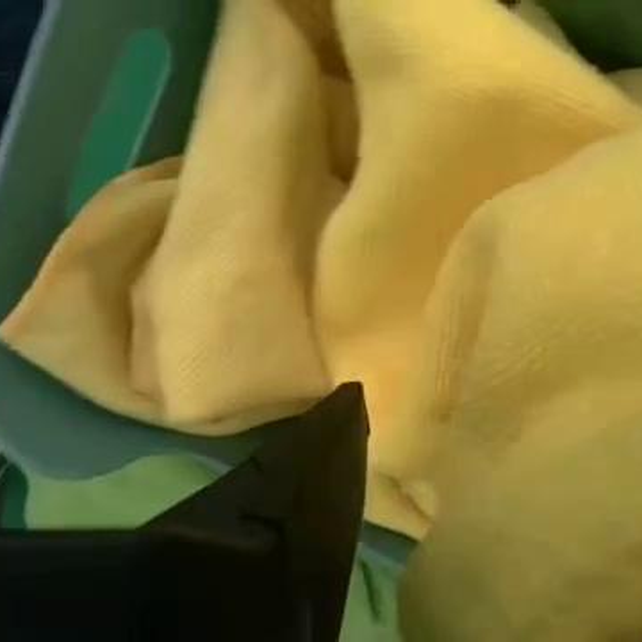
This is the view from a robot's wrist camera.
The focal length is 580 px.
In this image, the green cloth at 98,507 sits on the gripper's left.
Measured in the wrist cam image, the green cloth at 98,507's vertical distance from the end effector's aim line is 10.8 cm down.
